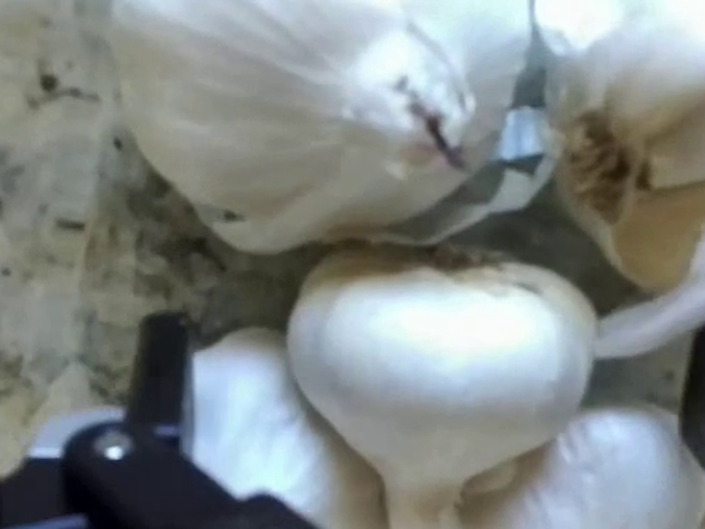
**Checking: how far is the point at (640, 415) from my camera right now?**
17.3cm.

**Checking: how far is the point at (335, 314) from my camera right now?**
15.1cm.

**Checking: how far is the point at (291, 85) from my camera right now?**
13.7cm.

**Checking: how far is the point at (600, 24) from my camera right now?**
15.3cm.

